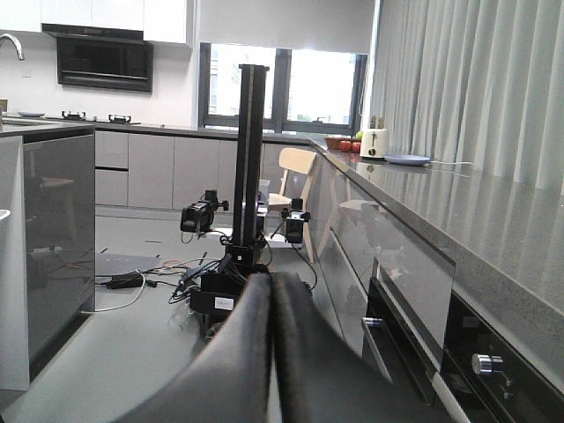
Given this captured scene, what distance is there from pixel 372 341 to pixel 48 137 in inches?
52.15

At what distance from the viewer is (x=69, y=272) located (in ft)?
6.087

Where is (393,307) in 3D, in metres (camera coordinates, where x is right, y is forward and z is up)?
(0.322, 1.156, -0.309)

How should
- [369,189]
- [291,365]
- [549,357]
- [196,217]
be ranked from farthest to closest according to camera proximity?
[196,217], [369,189], [549,357], [291,365]

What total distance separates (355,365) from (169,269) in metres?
2.812

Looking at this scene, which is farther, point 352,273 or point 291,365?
point 352,273

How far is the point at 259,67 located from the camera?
183.5 centimetres

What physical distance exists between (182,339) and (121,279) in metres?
0.762

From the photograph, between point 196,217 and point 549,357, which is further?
point 196,217

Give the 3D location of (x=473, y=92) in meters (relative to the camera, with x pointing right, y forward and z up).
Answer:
(0.887, 1.932, 0.426)

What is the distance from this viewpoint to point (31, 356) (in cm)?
156.5

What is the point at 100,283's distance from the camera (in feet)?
8.101

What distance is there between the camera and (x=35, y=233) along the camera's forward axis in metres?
1.553

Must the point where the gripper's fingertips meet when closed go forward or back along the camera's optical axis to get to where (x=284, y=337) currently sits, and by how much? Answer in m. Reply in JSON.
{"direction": "back", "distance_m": 0.033}

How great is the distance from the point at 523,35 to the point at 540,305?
134.0cm

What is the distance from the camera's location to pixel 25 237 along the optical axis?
58.22 inches

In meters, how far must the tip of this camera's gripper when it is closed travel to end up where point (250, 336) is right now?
0.037

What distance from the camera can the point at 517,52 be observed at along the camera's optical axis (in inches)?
61.65

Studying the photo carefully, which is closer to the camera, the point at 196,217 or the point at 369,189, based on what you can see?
the point at 369,189

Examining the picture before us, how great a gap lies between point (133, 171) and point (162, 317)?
2.220m

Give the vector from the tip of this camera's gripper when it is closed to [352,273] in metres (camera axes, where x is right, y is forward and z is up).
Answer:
(0.320, 1.592, -0.297)

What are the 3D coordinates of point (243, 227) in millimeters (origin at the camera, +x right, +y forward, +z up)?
(-131, 2068, -178)

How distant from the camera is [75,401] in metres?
1.484

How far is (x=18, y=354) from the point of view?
4.970 feet

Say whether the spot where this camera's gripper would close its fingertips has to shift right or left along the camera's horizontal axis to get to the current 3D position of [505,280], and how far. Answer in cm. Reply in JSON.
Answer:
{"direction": "right", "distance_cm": 33.4}

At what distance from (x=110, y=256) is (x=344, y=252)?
5.759 feet

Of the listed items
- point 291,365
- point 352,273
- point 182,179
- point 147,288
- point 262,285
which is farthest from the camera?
point 182,179
